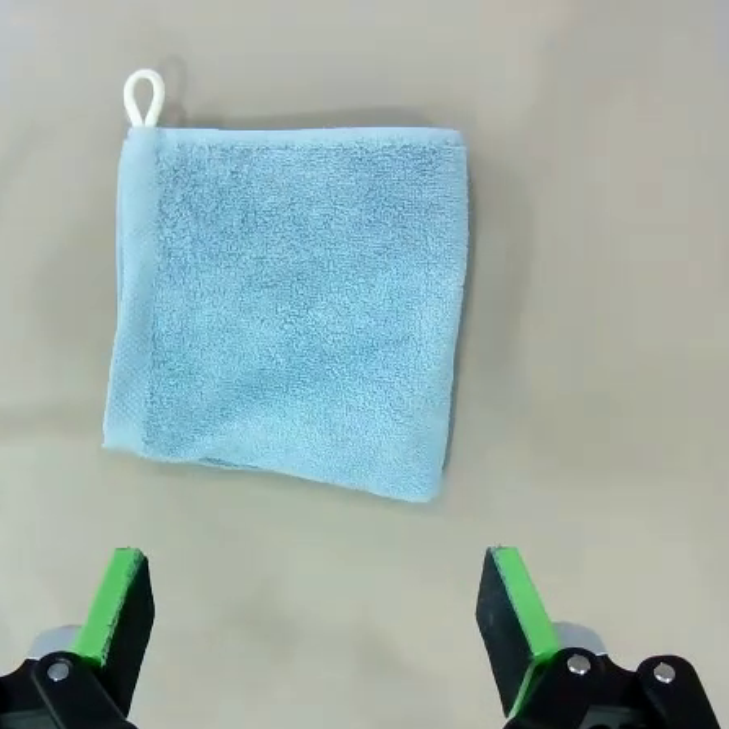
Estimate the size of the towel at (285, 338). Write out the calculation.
Physical span ≈ 17.2 cm
Edge pixels: (278, 472), (298, 130)
Apparent span = √((298 − 278)² + (472 − 130)²) = 343 px
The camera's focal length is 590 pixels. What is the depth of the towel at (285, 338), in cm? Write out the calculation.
Depth = focal length × physical span / apparent span = 590 × 17.2 / 343 = 29.6 cm
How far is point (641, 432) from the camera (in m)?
0.256
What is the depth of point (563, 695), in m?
0.084
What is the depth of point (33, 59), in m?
0.295
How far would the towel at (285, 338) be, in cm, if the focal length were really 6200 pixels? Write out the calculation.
Depth = focal length × physical span / apparent span = 6200 × 17.2 / 343 = 310.9 cm
